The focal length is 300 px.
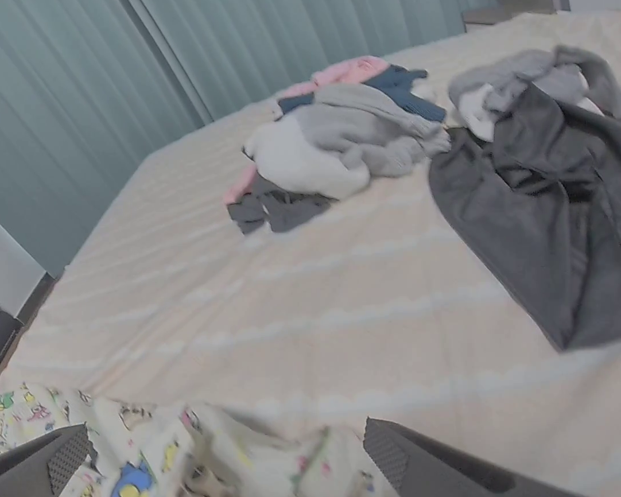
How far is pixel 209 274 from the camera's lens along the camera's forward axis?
1.216 ft

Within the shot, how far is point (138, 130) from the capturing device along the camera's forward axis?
1277 millimetres

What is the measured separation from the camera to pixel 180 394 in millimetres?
239

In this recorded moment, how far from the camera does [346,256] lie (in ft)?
1.06

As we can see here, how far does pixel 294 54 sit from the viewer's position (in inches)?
48.43

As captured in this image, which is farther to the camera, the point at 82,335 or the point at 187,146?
the point at 187,146

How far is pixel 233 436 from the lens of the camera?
0.17m

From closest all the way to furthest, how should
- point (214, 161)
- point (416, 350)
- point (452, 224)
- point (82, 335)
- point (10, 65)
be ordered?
point (416, 350), point (452, 224), point (82, 335), point (214, 161), point (10, 65)

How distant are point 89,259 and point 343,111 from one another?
0.62m

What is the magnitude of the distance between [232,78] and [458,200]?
4.117 ft

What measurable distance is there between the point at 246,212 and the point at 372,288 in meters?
0.23

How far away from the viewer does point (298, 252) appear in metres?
0.35

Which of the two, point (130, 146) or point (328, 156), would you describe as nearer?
point (328, 156)

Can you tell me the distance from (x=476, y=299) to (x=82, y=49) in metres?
1.66

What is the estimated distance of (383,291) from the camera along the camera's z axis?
0.28 m

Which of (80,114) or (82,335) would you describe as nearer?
(82,335)

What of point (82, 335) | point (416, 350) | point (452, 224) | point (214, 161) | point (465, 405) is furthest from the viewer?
point (214, 161)

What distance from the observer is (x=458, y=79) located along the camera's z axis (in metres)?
0.44

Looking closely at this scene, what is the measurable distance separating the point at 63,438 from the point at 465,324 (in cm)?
26.0

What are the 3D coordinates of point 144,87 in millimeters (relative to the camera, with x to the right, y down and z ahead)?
(-723, -785, 1161)

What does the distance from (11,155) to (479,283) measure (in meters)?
2.10

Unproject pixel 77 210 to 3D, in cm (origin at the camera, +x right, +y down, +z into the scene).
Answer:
(-141.6, -27.4, 146.4)

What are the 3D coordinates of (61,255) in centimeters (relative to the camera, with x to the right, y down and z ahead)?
(-176.0, 1.3, 163.2)
